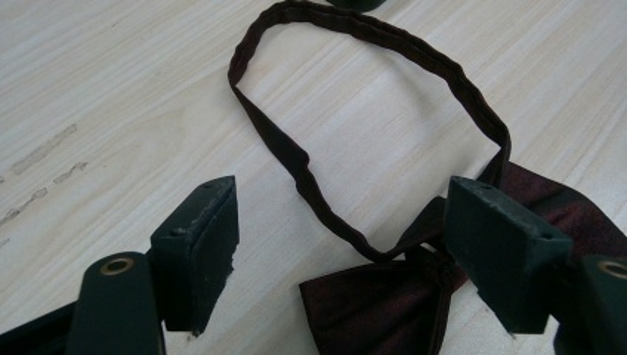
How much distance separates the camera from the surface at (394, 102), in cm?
~17.2cm
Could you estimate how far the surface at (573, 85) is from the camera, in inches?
~6.6in
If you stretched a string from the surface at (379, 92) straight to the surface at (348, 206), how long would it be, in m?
~0.067m
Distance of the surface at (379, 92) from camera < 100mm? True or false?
false
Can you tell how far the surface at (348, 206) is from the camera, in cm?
~15.1cm
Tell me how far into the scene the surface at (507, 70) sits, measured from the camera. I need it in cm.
~17.5cm
